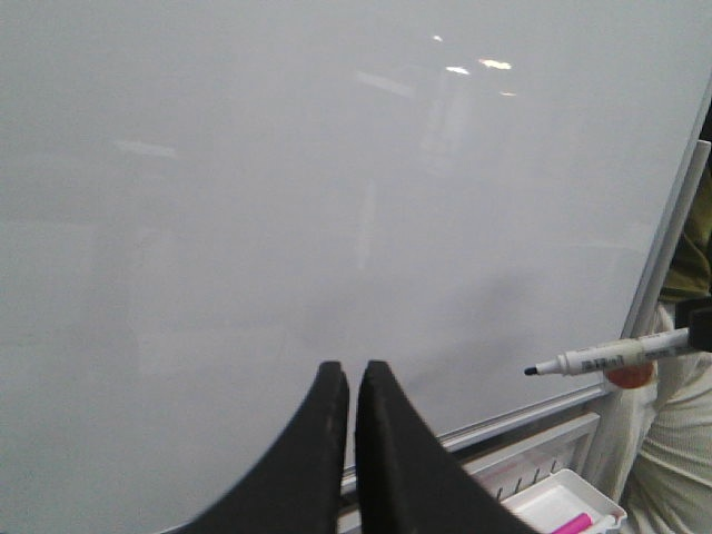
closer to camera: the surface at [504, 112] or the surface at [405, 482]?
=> The surface at [405, 482], by the look of it.
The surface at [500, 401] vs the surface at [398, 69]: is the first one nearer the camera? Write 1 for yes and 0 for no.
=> 0
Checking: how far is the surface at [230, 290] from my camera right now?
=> About 28.9 cm from the camera.
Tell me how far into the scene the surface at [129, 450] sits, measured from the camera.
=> 28.0 cm, roughly.
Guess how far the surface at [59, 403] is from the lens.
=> Its depth is about 24.9 cm.
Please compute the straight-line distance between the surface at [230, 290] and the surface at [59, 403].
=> That's roughly 9.1 cm.
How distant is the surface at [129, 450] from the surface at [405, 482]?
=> About 25.1 cm apart.
